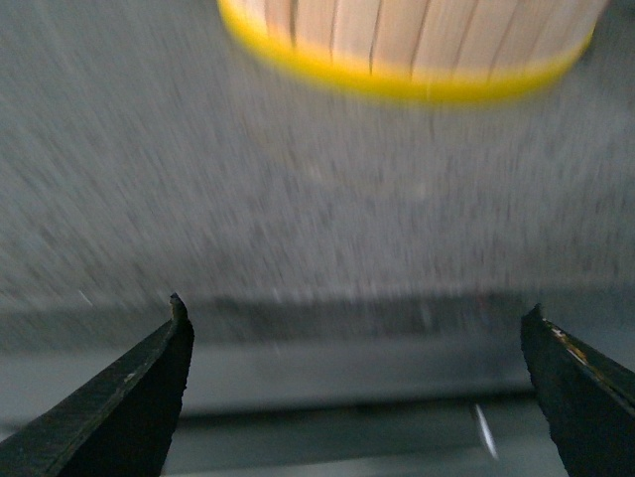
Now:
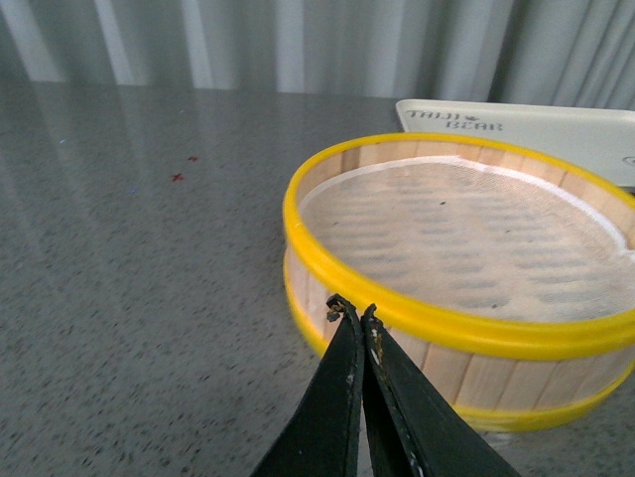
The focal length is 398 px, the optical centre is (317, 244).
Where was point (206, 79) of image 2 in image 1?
out of view
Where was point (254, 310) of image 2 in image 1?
[179, 22]
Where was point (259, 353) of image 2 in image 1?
[190, 58]
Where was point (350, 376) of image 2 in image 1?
on the gripper
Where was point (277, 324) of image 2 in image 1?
[208, 33]
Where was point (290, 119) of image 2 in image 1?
out of view
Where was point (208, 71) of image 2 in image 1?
out of view
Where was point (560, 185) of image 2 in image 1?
out of view
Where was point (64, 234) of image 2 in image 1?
out of view
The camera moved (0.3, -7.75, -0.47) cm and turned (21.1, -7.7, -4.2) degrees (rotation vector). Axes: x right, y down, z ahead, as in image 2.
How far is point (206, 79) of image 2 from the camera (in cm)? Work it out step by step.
Same point in image 1: out of view, so can't triangulate
Depth ≈ 66.6 cm
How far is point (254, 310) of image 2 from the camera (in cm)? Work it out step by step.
Same point in image 1: (179, 22)
Lens distortion: small
Corrected for the turn = (179, 22) rotated by (-21.1, 7.7, 4.2) degrees = (259, 186)
Shift in y = 186 − 310 = -124 px
Pixels from centre = 186 − 244 = -58 px
Depth = (focal length × move down − pixels from centre × move ahead) / shift = (398 × (-7.75) − (-58) × (-0.47)) / (-124) = (-3084.5 − 27.26) / (-124) = -3111.76 / (-124) = 25.1 cm
